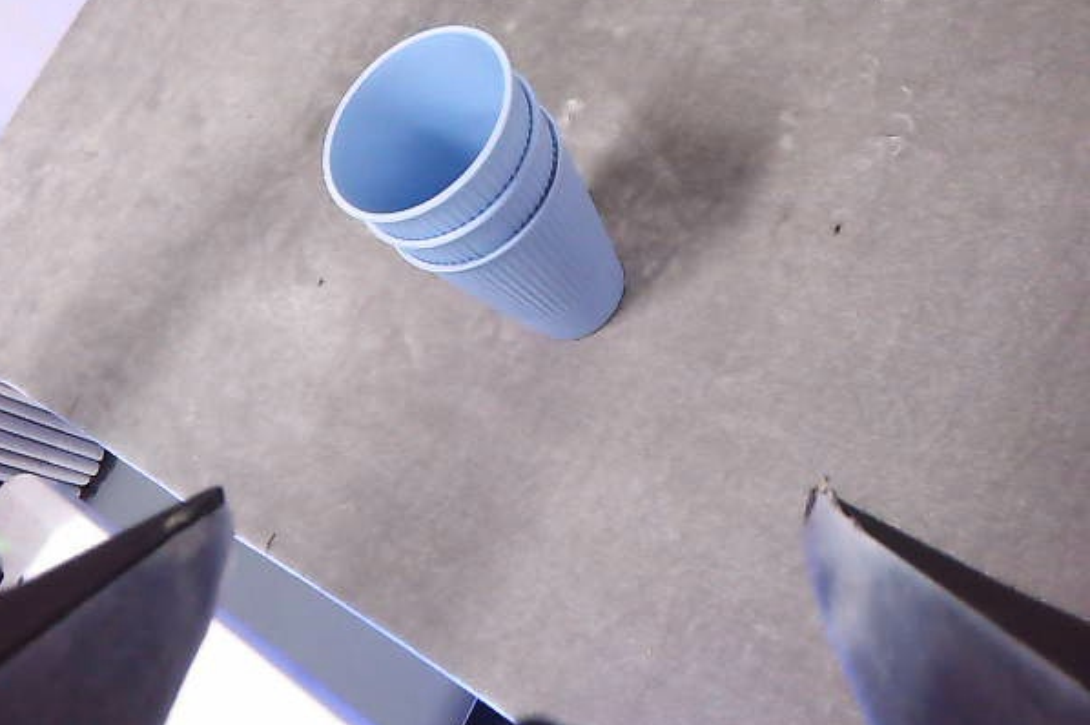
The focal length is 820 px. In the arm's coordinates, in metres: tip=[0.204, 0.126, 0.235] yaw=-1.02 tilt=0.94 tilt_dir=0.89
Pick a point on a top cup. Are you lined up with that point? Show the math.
Top cup: at (427, 133)
Spot straight below the gripper: (759, 679)
Error right in the image ≈ -0.089 m
Error up in the image ≈ 0.200 m
Image right, in the arm's axes = (cos(yaw), sin(yaw)) = (cos(-1.02), sin(-1.02)) = (0.523, -0.852)
Image up, in the arm's axes = (-sin(yaw), cos(yaw)) = (0.852, 0.523)
Move = error right × image right + error up × image up = -0.089 × (0.523, -0.852) + 0.200 × (0.852, 0.523) = (0.124, 0.180) m
Goal = tip + move = (0.204, 0.126) + (0.124, 0.180) = (0.328, 0.306) m
Length of the move = √(0.124² + 0.180²) = 0.219 m
Lined up (within 0.02 m)? 0.219 ≥ 0.02, so no
